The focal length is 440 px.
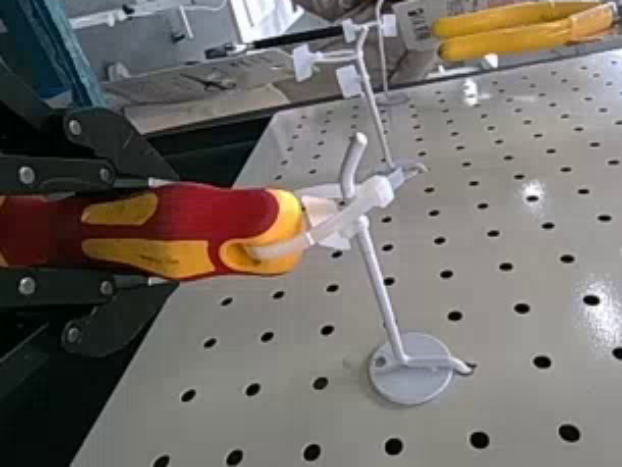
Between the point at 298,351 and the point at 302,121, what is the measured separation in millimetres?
321

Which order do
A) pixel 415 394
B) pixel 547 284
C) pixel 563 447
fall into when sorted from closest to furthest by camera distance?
1. pixel 563 447
2. pixel 415 394
3. pixel 547 284

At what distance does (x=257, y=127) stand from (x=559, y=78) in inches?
12.87

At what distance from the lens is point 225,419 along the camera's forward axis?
180 mm

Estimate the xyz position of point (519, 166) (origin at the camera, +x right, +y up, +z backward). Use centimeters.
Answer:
(13.9, 4.5, -28.3)

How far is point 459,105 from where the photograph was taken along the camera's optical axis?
40.2cm

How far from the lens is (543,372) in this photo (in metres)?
0.157

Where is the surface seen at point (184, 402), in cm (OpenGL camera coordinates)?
(-5.2, -7.1, -19.3)

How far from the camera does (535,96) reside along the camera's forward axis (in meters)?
0.379

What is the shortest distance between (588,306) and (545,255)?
0.124 feet

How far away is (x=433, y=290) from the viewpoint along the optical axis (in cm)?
20.7

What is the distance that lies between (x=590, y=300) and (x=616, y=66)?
339 mm

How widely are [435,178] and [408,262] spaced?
0.091m

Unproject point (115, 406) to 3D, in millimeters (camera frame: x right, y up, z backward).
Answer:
(-84, -75, -202)

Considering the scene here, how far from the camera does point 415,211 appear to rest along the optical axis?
268 mm

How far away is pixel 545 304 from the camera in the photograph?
0.182 meters

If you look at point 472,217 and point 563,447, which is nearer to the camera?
point 563,447

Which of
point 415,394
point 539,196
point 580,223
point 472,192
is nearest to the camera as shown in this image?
point 415,394

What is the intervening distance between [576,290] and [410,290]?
0.241ft

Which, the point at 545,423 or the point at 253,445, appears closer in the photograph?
the point at 545,423

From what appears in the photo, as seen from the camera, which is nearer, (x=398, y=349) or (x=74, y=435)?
(x=398, y=349)

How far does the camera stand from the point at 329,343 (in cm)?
19.8

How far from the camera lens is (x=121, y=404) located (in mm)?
201
